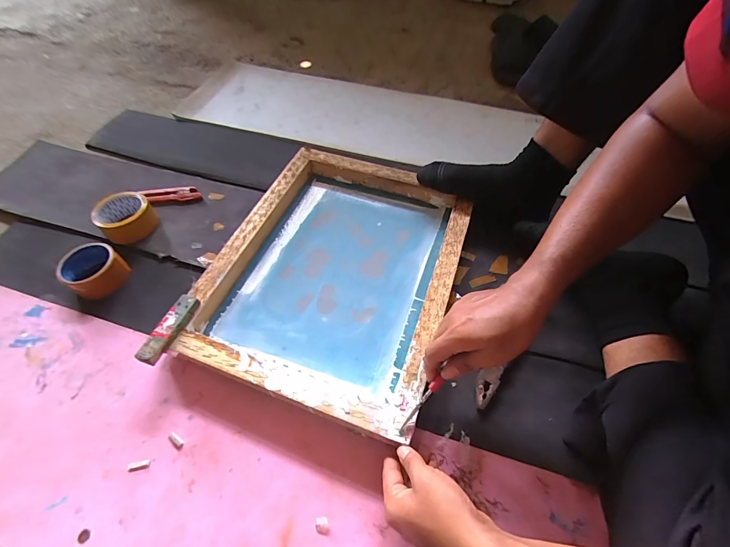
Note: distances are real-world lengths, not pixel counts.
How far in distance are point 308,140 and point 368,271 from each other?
421 millimetres

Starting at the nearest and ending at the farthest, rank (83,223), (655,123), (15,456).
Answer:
1. (655,123)
2. (15,456)
3. (83,223)

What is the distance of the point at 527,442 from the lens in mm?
440

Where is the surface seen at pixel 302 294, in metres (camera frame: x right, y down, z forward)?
(-0.100, 0.034, 0.554)

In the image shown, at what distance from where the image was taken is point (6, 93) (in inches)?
36.19

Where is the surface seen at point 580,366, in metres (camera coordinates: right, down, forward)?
(0.298, 0.128, 0.480)

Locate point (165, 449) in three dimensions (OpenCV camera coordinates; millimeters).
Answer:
(-256, 226, 445)

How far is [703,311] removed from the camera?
0.461 m

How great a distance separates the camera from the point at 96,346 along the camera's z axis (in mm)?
522

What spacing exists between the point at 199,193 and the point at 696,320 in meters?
0.832

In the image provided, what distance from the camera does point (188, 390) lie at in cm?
48.6

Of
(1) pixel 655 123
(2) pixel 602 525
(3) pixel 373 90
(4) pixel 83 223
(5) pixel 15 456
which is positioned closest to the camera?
(1) pixel 655 123

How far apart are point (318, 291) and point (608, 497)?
0.449 m

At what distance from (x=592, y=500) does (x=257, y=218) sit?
2.013ft

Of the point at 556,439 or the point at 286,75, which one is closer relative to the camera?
the point at 556,439

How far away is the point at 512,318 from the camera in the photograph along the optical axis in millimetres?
361

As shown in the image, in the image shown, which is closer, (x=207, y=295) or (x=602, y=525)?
(x=602, y=525)

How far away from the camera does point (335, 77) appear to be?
3.073ft

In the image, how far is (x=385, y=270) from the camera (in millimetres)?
586

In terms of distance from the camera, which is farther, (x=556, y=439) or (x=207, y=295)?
(x=207, y=295)

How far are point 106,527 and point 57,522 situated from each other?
5.7 cm

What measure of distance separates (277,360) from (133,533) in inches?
9.55

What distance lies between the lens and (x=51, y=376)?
1.636ft
